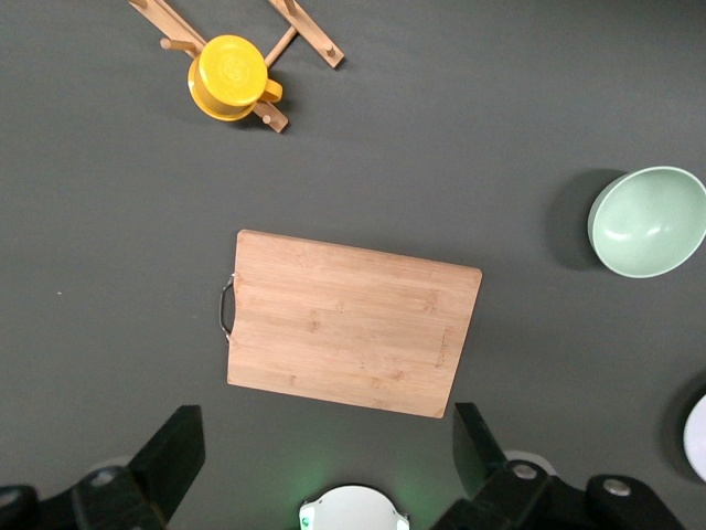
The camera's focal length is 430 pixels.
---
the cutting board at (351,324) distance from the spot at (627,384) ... 42.3cm
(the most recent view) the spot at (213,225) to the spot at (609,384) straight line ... 61.8cm
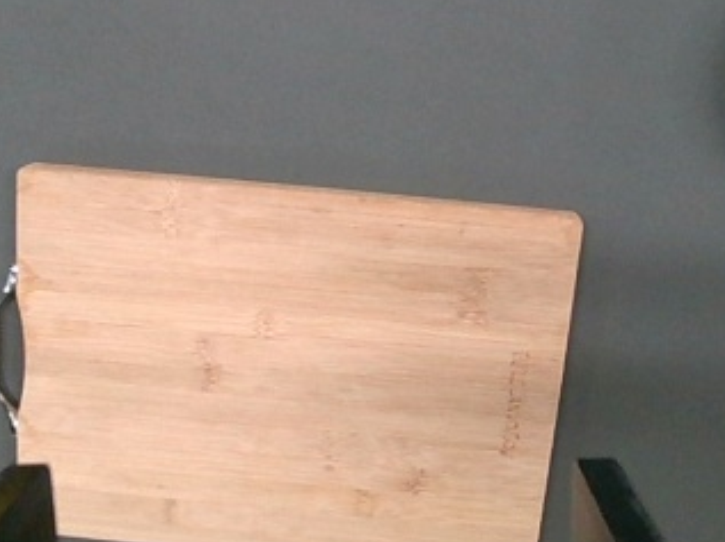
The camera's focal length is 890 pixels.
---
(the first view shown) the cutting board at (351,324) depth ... 60.2cm
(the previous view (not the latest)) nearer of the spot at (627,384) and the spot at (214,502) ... the spot at (627,384)
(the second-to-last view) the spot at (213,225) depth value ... 57.5cm
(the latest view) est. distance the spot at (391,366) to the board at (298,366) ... 5.6cm
